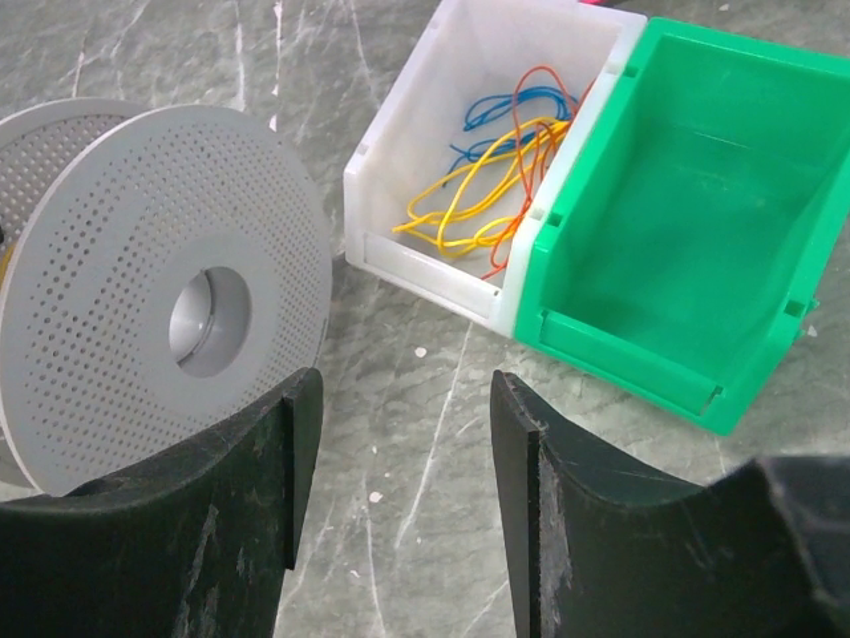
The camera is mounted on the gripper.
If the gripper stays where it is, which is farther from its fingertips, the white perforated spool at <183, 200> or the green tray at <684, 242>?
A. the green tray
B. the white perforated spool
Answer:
A.
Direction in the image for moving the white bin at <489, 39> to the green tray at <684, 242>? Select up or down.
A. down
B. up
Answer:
A.
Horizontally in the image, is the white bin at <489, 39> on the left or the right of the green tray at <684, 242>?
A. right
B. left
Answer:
B.
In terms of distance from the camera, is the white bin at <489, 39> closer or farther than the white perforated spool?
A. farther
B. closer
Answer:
A.
